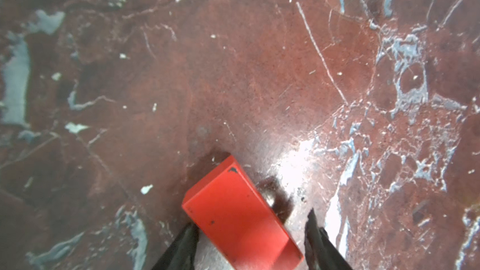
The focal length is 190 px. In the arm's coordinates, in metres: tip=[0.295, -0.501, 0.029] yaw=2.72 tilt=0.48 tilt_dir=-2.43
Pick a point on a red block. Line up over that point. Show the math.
Red block: pixel (237, 217)
Spot straight below the gripper: (250, 228)
Error right in the image: about -0.008 m
Error up in the image: about 0.010 m
Image right, in the arm's axes = (cos(yaw), sin(yaw)) = (cos(2.72), sin(2.72)) = (-0.912, 0.409)
Image up, in the arm's axes = (-sin(yaw), cos(yaw)) = (-0.409, -0.912)
Move = error right * image right + error up * image up = -0.008 * (-0.912, 0.409) + 0.010 * (-0.409, -0.912) = (0.003, -0.012) m
Target = tip + move = (0.295, -0.501) + (0.003, -0.012) = (0.298, -0.513) m
Length of the move = sqrt(0.003^2 + (-0.012)^2) = 0.012 m
Lined up before the move (within 0.02 m)? 0.012 < 0.02, so yes
